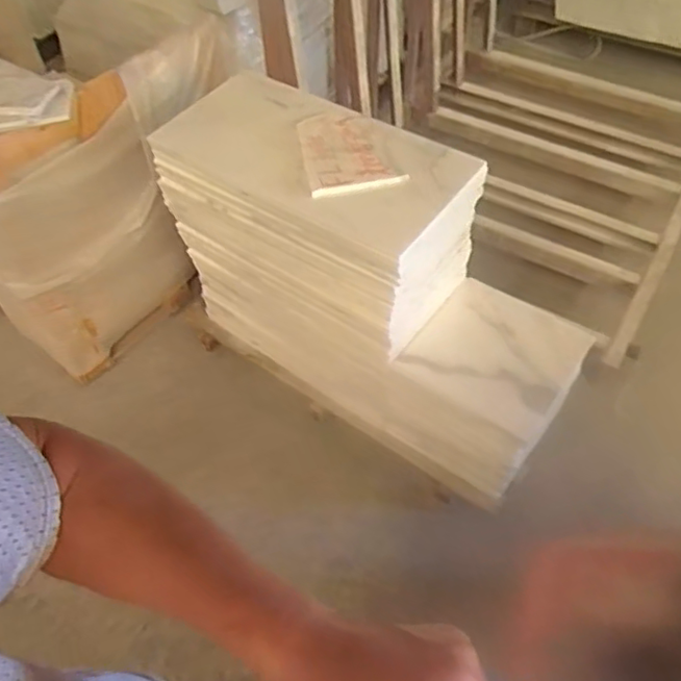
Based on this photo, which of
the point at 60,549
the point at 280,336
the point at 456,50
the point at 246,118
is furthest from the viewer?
the point at 456,50

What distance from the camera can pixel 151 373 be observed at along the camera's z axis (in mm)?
2002

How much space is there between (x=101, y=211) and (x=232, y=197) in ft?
1.483

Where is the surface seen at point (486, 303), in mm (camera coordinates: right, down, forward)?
(339, -86, 1492)

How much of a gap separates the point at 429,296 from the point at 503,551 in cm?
92.1

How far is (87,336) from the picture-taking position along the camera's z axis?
74.12 inches

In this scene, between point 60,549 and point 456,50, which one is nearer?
point 60,549

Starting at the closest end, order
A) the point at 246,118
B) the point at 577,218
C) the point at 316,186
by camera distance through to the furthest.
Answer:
1. the point at 316,186
2. the point at 246,118
3. the point at 577,218

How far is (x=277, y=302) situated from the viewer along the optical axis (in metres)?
1.574

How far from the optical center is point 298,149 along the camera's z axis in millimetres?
1281

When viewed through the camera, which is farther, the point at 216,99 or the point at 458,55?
the point at 458,55

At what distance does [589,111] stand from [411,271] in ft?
5.761

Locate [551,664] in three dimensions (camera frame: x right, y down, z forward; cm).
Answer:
(33.6, 51.7, 102.7)

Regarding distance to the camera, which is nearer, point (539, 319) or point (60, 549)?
point (60, 549)

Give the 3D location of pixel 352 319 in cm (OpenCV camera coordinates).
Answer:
(2.5, -4.5, 135.6)

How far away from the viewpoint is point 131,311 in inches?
72.27

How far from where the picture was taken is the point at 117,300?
1.780m

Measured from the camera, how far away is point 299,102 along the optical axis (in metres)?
1.415

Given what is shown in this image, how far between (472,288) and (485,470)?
0.417m

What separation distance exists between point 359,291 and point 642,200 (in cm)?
147.0

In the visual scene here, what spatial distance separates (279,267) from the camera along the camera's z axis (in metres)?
1.453

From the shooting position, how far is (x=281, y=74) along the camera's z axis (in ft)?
4.794

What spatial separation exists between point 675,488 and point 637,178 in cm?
109.0
